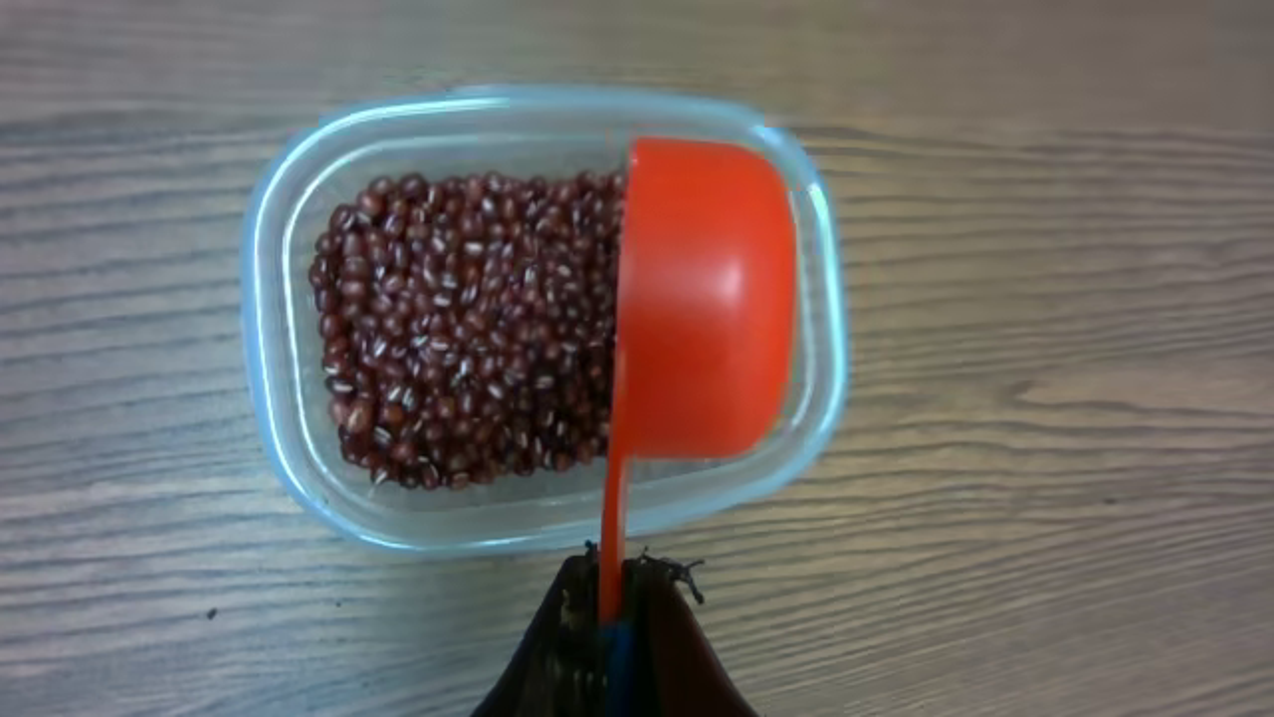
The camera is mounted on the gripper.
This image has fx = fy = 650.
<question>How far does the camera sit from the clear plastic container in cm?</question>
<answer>17.3 centimeters</answer>
